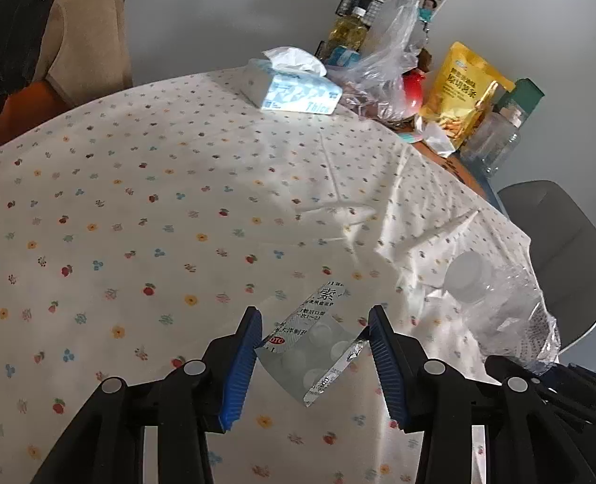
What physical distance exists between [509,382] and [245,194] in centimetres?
22.4

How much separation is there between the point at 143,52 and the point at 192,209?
146.3 cm

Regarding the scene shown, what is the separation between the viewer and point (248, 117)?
348 millimetres

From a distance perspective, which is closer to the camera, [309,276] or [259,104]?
[309,276]

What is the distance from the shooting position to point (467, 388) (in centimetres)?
6.1

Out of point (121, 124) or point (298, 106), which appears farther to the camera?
point (298, 106)

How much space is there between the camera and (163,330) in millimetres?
140

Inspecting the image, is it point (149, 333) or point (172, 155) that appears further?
point (172, 155)

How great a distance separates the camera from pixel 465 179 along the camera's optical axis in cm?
58.0

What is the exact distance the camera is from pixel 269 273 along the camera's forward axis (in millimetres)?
195

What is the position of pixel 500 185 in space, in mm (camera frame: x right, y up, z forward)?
(597, 166, 692)

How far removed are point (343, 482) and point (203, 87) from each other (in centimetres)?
46.9

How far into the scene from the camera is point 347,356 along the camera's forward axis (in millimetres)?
114

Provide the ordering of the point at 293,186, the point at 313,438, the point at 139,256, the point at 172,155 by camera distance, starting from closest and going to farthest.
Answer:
1. the point at 313,438
2. the point at 139,256
3. the point at 172,155
4. the point at 293,186

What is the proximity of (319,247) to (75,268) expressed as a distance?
0.18 metres

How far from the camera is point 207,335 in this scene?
0.15m

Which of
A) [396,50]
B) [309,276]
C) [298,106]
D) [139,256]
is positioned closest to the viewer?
[139,256]

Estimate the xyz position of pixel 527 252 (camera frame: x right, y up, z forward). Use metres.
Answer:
(0.463, -0.023, 0.453)

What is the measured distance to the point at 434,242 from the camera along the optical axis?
305 mm

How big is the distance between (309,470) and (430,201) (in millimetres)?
374

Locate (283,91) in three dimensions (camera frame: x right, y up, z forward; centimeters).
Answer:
(-2.3, 21.2, 37.0)

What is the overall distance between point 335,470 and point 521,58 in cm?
111.9

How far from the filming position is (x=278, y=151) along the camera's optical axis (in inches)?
12.39
